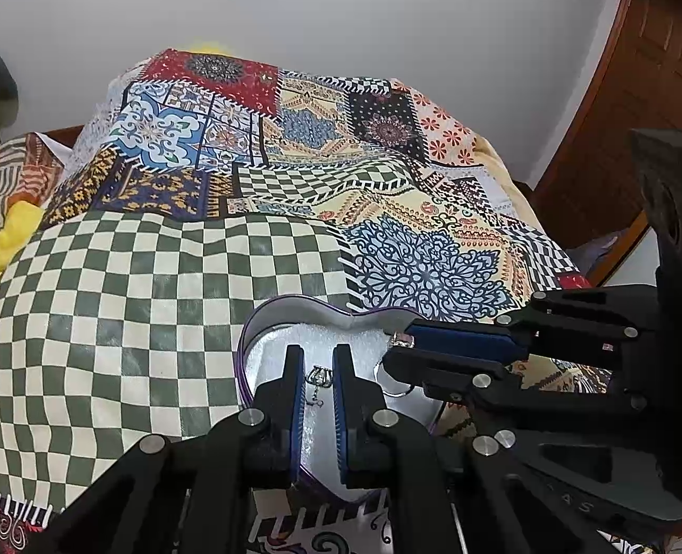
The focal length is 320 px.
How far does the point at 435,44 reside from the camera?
3.718 feet

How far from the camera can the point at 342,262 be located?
0.207 metres

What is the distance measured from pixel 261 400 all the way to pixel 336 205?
206mm

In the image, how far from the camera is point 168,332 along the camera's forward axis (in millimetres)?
149

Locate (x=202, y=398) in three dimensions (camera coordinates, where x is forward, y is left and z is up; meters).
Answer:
(0.140, 0.067, -0.060)

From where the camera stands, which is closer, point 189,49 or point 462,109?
point 189,49

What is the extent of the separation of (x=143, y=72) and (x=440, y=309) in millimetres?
536

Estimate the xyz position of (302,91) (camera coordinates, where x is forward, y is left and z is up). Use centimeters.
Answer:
(54.0, 6.8, 35.3)

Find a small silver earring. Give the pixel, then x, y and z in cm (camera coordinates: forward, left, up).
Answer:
[318,378], at (14.4, 1.0, -4.7)

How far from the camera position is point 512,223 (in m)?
0.398

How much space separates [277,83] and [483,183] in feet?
1.395

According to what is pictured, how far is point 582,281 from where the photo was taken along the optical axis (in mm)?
330

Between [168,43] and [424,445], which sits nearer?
[424,445]

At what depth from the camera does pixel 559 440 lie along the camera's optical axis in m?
0.073

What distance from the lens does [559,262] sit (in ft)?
1.112

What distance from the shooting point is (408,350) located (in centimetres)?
13.3

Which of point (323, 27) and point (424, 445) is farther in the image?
point (323, 27)

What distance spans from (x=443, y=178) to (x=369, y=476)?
1.436ft
